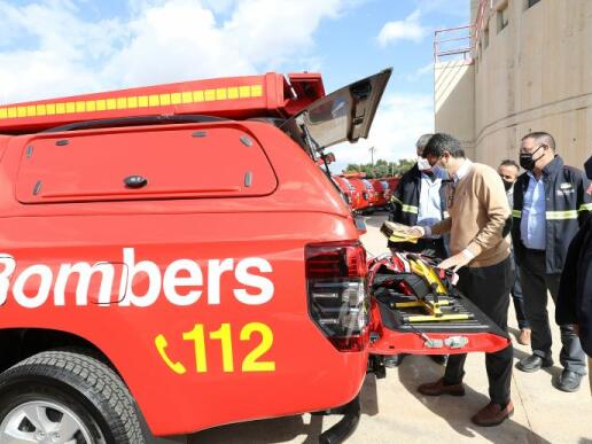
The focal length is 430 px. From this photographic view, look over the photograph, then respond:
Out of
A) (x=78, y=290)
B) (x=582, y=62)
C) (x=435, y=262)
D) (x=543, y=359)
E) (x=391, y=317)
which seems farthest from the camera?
(x=582, y=62)

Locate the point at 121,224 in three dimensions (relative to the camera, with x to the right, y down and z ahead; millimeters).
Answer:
(-800, 10, 2010)

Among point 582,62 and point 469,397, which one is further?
point 582,62

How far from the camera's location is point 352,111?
2.70 m

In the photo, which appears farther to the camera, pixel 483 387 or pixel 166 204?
pixel 483 387

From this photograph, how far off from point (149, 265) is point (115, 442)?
0.80 metres

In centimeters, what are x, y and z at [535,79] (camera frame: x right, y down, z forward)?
(731, -434, 1305)

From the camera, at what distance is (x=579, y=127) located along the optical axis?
11002 millimetres

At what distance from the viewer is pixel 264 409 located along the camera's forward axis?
193 centimetres

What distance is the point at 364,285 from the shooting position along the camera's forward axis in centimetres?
193

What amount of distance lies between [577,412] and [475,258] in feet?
4.31

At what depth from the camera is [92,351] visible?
2.12m

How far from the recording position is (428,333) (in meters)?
2.23

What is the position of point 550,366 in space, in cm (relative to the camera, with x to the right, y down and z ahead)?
(225, 128, 377)

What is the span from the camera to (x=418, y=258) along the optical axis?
9.10 feet

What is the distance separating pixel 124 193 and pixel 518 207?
338cm

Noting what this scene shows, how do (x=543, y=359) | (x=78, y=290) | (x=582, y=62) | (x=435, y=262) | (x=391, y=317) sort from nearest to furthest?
(x=78, y=290)
(x=391, y=317)
(x=435, y=262)
(x=543, y=359)
(x=582, y=62)

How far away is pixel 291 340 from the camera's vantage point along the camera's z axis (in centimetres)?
187

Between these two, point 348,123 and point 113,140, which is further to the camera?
point 348,123

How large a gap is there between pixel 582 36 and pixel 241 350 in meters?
12.6

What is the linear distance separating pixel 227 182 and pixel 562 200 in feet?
9.63

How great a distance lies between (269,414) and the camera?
1.95m

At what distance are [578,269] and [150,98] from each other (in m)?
2.71
